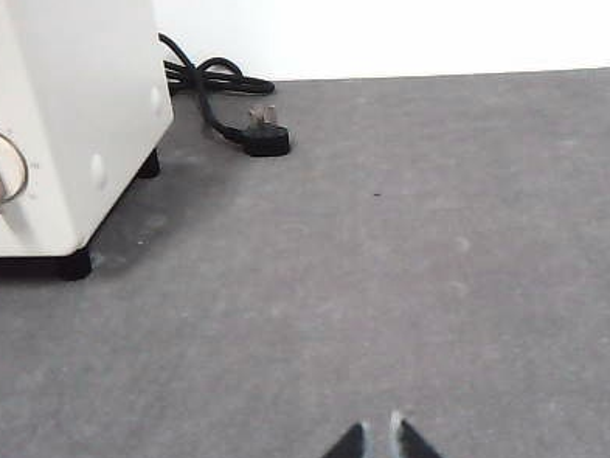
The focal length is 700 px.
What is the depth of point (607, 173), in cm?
52.9
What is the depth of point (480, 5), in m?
0.696
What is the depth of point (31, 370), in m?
0.336
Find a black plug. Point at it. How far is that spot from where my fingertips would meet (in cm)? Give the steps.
Where the fingertips would meet: pixel (385, 438), depth ≈ 13.4 cm
Black plug: pixel (266, 138), depth ≈ 55.7 cm
Ahead = object depth − fingertip depth = 55.7 − 13.4 = 42.3 cm
Right of the fingertips ≈ -9.6 cm
Down from the fingertips ≈ -15.7 cm
Distance = √(ahead² + right² + down²) = √(42.3² + (-9.6)² + (-15.7)²) = 46.1 cm
